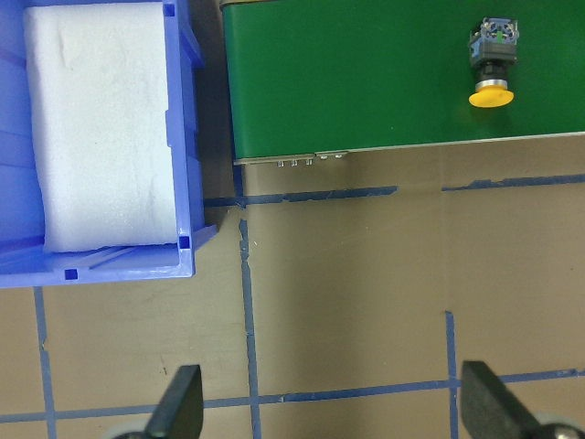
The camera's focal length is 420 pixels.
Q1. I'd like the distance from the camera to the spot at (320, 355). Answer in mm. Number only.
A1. 503

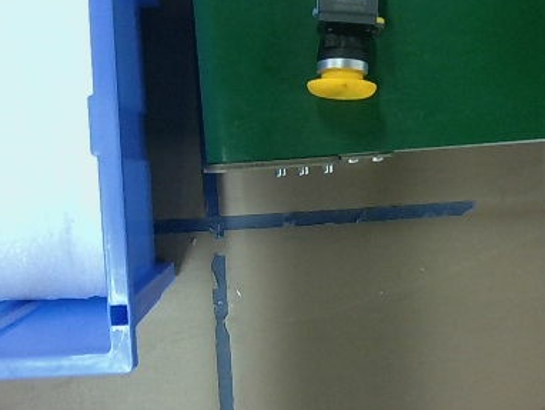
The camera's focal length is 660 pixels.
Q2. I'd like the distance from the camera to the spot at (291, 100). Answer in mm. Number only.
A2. 391

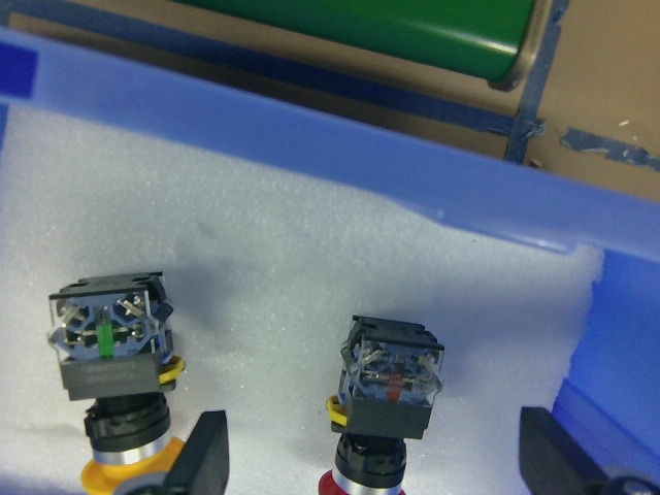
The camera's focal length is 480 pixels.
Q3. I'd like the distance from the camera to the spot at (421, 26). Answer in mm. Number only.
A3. 145

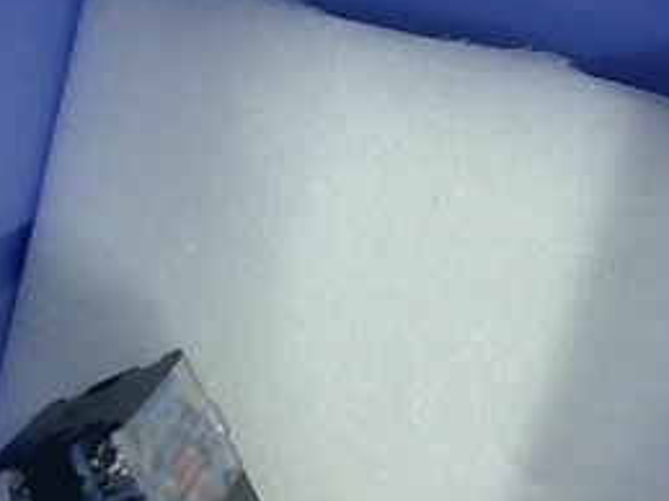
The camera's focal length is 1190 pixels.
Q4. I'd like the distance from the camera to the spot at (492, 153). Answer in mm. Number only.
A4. 221

